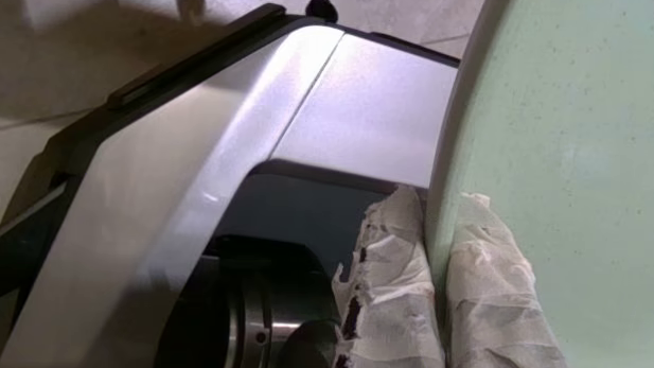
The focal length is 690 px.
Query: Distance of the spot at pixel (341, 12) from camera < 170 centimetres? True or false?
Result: true
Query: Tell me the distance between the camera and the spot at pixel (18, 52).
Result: 58.3 centimetres
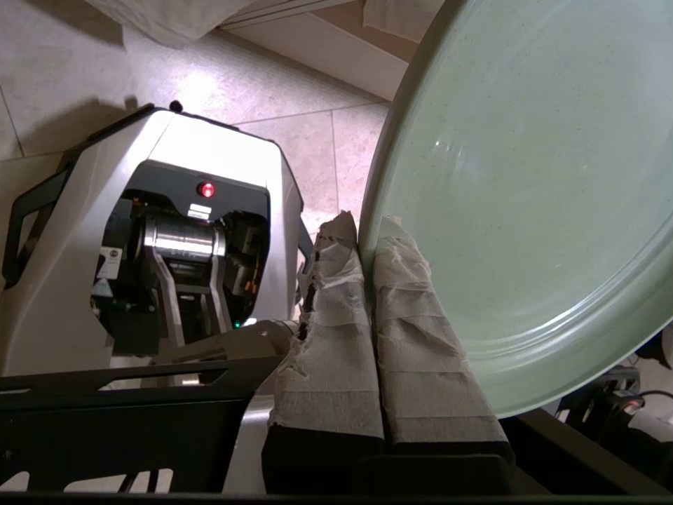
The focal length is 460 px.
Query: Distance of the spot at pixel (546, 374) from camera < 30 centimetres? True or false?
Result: true
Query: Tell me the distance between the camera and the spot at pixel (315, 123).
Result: 114.2 centimetres
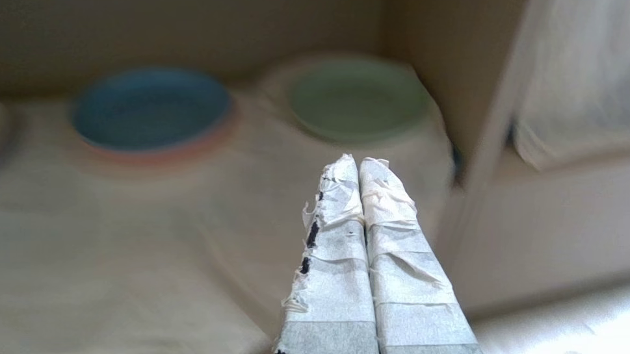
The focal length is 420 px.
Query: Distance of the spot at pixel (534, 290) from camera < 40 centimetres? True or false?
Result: false
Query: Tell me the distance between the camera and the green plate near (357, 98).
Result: 60.0 centimetres
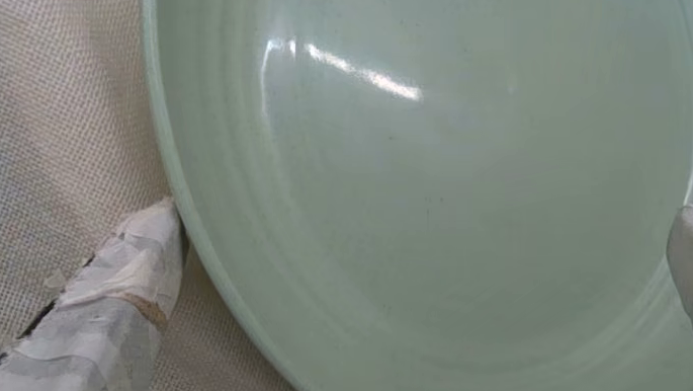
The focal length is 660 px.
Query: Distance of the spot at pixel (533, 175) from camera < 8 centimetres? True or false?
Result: false
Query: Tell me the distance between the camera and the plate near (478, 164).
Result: 17.1 centimetres
